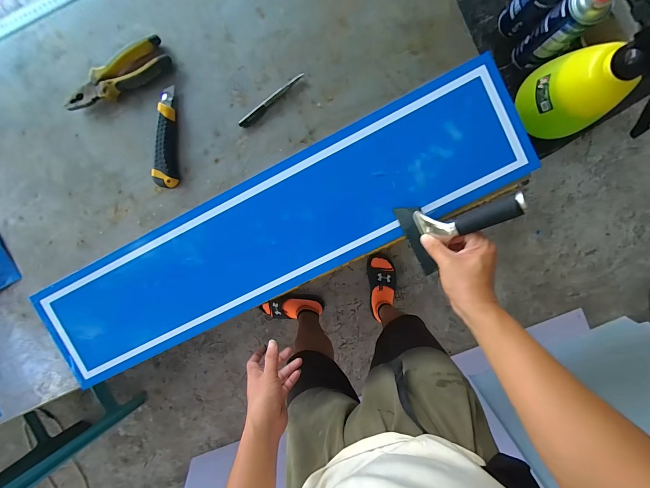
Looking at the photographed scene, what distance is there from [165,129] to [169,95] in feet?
0.188

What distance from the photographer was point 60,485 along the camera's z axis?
54.73 inches

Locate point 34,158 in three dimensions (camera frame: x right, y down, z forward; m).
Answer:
(-0.513, -0.150, 0.530)

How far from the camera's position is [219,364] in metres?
1.354

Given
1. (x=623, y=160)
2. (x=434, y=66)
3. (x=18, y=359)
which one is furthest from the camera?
(x=623, y=160)

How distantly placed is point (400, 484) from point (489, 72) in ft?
1.877

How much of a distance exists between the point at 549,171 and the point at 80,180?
57.85 inches

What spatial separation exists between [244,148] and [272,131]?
57mm

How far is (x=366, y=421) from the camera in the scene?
47.8 centimetres

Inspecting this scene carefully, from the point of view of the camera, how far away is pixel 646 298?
118.8 centimetres

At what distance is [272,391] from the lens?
469 millimetres

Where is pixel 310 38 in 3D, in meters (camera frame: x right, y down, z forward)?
(-0.023, -0.329, 0.482)

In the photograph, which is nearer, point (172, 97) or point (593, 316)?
point (172, 97)

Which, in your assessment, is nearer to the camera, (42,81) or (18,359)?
(42,81)

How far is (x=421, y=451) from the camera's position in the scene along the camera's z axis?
0.370m

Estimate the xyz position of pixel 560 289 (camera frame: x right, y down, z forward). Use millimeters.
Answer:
(962, 186, 1226)

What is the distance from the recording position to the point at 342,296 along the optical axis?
1.291 meters

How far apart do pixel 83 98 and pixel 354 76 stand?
44.4 centimetres

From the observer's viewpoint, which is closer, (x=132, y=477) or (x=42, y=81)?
(x=42, y=81)

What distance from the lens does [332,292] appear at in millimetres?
1289

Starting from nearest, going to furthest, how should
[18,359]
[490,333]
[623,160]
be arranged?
[490,333] → [18,359] → [623,160]

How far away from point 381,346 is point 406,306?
54.9cm

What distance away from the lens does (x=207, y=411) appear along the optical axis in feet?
4.402
